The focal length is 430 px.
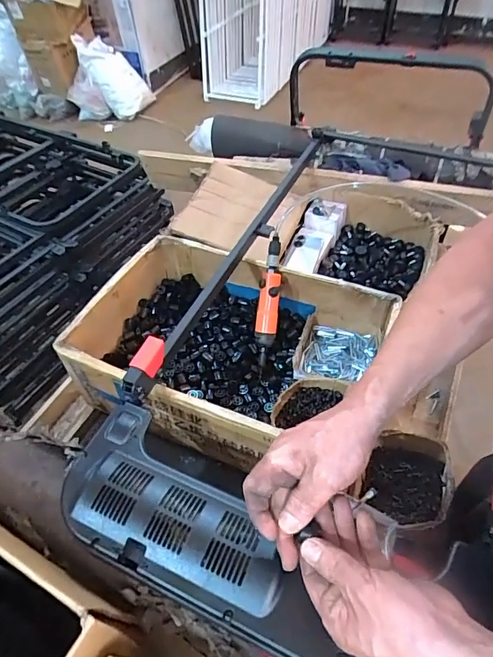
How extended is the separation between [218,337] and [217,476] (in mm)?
272

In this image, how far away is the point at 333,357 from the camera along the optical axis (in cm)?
85.8

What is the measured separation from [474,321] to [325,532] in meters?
0.255

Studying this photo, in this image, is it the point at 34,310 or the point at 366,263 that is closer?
the point at 366,263

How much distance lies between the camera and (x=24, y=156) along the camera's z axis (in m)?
1.973

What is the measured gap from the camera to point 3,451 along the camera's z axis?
0.591 meters

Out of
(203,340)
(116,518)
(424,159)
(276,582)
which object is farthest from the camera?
(424,159)

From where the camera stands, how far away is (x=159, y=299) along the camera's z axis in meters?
0.957

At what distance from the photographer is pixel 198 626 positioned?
45.3cm

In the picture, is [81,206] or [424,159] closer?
[424,159]

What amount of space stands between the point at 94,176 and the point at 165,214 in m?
0.460

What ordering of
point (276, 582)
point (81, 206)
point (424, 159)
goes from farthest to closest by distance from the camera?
point (81, 206) > point (424, 159) > point (276, 582)

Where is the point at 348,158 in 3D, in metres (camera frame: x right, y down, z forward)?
(0.258, -0.430, 1.095)

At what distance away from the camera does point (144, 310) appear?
35.48 inches

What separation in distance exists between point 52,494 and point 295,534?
0.325m

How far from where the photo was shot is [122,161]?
5.751 ft

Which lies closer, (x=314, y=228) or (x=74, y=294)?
(x=314, y=228)

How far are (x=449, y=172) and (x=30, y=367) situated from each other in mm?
1421

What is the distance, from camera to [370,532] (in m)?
0.409

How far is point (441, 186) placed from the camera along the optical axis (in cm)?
99.9

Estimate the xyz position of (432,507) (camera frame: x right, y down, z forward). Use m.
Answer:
(0.288, 0.277, 0.670)

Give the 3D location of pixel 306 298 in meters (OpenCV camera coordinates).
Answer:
(0.118, -0.059, 0.856)

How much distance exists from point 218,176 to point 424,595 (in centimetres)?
99.1
